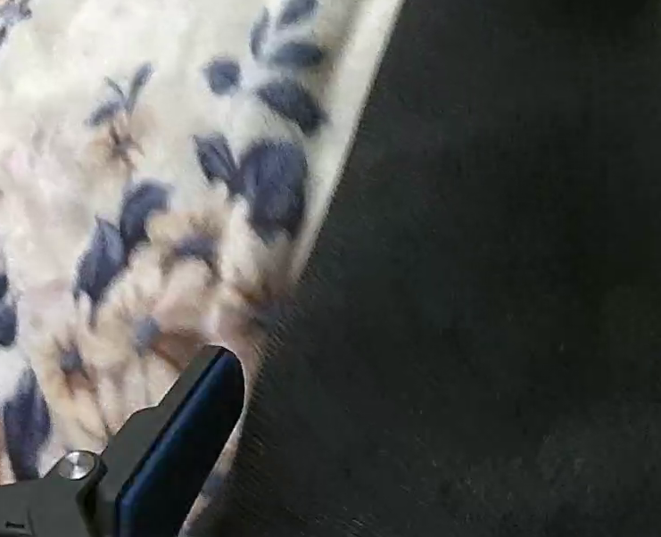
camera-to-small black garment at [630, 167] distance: 0.122 meters.
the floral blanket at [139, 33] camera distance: 0.225 meters.
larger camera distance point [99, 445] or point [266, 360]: Point [99, 445].
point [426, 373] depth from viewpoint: 0.128 meters.
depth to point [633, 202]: 0.121 meters.
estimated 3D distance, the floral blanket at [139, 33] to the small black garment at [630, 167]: 0.209 meters.
